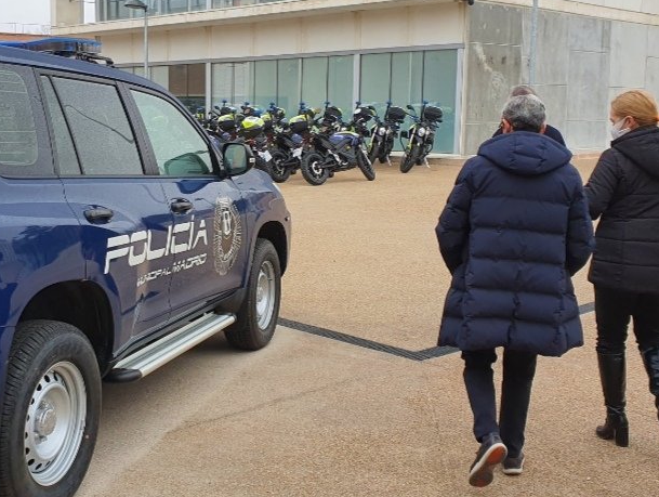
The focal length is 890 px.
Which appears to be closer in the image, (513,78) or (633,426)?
(633,426)

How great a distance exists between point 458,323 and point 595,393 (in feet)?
6.18

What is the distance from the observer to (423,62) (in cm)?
2259

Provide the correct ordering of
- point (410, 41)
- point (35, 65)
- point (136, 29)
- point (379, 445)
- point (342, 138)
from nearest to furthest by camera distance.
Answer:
point (35, 65) → point (379, 445) → point (342, 138) → point (410, 41) → point (136, 29)

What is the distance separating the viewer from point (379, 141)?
1931 centimetres

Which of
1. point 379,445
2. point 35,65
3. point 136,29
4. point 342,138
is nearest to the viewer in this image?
point 35,65

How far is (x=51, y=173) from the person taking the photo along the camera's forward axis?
353 centimetres

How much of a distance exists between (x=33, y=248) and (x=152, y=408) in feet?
6.15

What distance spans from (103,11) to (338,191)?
19.9 meters

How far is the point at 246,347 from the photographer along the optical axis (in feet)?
19.3

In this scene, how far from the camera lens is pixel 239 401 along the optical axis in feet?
16.3

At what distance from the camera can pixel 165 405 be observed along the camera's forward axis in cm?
486

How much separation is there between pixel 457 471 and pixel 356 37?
20855 mm

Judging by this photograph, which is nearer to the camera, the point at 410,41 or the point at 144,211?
the point at 144,211

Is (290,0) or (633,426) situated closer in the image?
(633,426)

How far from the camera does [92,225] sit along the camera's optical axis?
3600mm

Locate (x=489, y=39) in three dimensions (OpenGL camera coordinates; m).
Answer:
(3.91, 5.14, -22.17)

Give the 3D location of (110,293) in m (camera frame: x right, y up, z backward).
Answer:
(-0.94, -0.20, -3.76)

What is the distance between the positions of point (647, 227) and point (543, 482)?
1303mm

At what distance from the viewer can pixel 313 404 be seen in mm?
4973

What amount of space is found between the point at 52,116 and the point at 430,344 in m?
3.46

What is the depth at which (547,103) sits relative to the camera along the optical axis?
2326 cm

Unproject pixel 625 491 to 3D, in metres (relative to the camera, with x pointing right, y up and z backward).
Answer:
(1.29, -1.06, -4.05)
